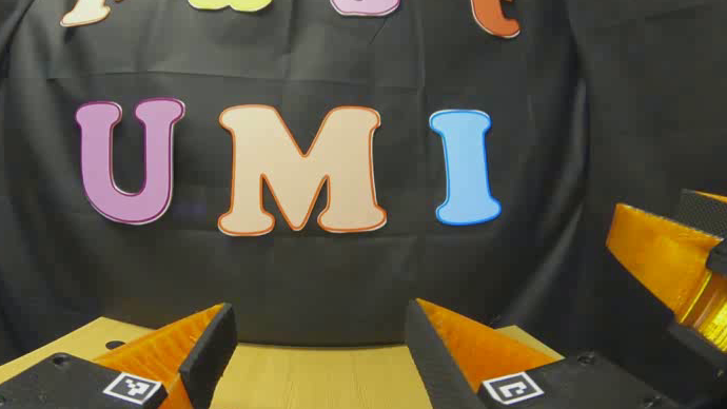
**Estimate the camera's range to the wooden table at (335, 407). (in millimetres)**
481 mm

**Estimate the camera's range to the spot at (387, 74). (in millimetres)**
676 mm

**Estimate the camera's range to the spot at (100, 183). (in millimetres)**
580 mm

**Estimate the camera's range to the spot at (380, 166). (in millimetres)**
683 mm

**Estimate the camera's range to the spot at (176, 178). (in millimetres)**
613 mm

